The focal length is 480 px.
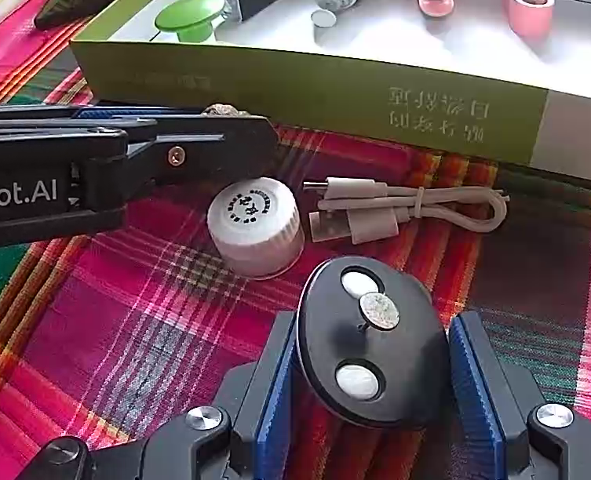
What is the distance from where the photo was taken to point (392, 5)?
227 millimetres

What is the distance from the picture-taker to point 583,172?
0.468 ft

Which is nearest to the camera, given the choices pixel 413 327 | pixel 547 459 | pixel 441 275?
pixel 547 459

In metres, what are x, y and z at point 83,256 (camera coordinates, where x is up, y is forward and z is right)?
(-0.007, 0.165, -0.078)

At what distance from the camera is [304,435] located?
0.117 metres

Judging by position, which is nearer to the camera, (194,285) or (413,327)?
(413,327)

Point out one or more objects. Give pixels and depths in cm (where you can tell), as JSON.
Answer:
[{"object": "coiled white USB cable", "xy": [400, 205]}, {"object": "white bottle cap", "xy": [255, 224], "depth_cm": 13.7}]

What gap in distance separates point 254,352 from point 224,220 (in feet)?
0.126

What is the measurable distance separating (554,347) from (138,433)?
0.389 ft

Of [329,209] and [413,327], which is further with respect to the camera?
[329,209]

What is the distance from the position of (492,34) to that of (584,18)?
60 millimetres

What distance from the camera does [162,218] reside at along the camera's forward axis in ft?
0.555

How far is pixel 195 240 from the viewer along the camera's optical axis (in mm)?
161

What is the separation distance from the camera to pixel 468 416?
9.2 centimetres

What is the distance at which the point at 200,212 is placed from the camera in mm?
168

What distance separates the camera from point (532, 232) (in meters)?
0.138

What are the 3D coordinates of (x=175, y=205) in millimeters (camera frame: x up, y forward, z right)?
(12, 172, -44)

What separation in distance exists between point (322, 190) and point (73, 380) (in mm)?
100
